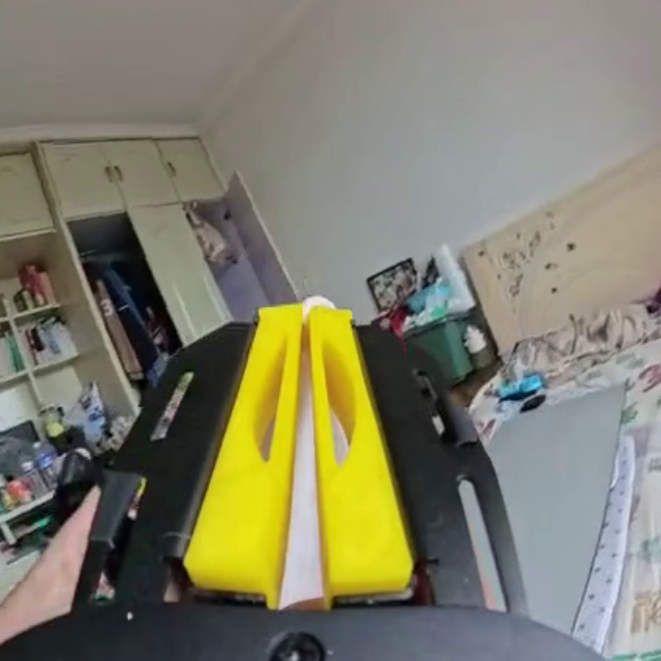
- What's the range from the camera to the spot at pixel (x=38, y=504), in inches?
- It's about 83 in away.
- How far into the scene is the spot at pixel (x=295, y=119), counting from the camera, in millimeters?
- 3305 mm.
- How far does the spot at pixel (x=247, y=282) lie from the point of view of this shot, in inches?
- 154 in from the camera.
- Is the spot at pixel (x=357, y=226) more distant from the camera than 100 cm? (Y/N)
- Y.
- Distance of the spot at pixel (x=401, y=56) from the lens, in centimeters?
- Around 270 cm.
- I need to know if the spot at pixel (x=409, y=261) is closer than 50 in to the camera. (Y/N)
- N.
